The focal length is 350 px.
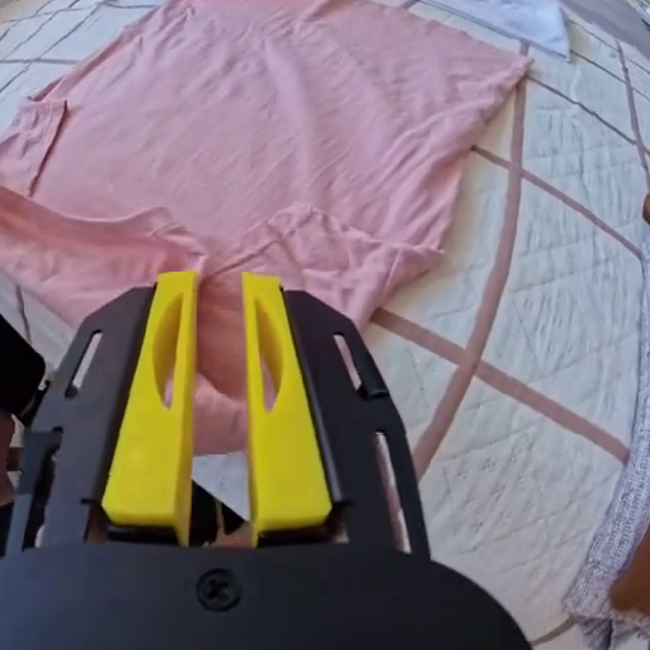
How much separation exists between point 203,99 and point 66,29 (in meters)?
0.470

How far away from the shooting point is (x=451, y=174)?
0.275 metres

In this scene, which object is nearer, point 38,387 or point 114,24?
point 114,24

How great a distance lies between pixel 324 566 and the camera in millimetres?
49

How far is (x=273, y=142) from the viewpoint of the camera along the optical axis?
27.8 centimetres

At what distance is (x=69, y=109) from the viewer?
296mm

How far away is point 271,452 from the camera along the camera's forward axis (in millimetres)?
70

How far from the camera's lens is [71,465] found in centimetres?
5.4

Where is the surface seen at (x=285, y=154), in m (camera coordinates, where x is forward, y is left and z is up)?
(0.273, 0.027, 0.140)

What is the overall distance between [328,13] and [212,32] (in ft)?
0.518

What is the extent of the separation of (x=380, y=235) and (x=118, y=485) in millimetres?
229

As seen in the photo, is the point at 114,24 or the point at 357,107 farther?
the point at 114,24

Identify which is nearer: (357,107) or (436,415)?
(436,415)

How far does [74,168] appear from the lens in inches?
10.38

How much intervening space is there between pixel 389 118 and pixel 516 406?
0.254 m

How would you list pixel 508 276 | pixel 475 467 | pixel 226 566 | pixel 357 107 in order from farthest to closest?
pixel 357 107, pixel 508 276, pixel 475 467, pixel 226 566

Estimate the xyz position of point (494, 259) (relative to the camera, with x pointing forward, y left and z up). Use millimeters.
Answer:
(248, -125, 46)

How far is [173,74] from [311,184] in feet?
0.783

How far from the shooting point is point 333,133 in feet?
0.932

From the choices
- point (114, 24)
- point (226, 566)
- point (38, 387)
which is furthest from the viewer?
point (38, 387)

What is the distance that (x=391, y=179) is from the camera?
0.881 ft

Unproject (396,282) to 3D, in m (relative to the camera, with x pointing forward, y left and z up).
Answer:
(0.234, -0.047, 0.027)

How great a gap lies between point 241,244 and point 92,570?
223 millimetres
